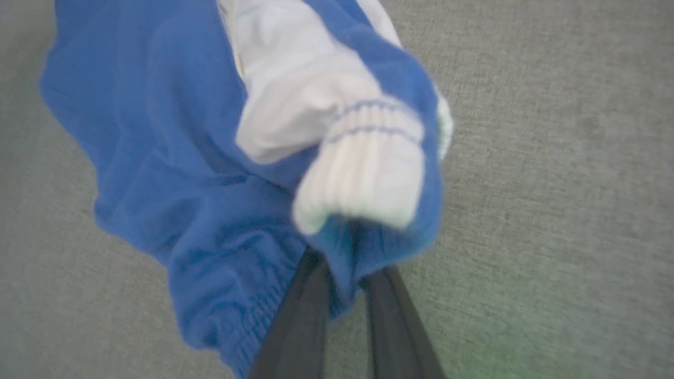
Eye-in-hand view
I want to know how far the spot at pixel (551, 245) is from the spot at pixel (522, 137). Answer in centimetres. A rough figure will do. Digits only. 4
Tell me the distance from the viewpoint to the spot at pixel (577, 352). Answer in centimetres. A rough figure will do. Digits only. 8
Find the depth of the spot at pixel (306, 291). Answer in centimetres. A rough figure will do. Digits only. 7
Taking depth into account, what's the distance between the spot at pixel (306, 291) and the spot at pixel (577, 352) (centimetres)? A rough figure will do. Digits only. 9
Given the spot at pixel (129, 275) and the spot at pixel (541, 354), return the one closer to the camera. spot at pixel (541, 354)
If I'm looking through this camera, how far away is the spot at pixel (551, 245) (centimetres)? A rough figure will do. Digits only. 8
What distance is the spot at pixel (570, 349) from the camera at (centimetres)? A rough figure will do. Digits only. 8
